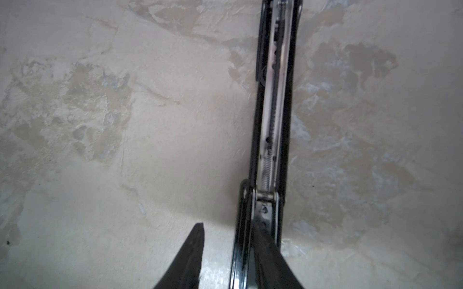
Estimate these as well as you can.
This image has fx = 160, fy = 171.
Q1. how far forward must the claw go to be level with the black stapler near <273, 112>
[m]
A1. I'd say 0.046 metres.

Q2. Need the left-right offset of the black stapler near <273, 112> wrt the fingertips. [m]
A2. I'd say 0.032 metres right.

Q3. If I want the jaws centered on the black stapler near <273, 112> vertically in the wrist view, how far up or down do I go in m?
A3. Target offset 0.054 metres up.

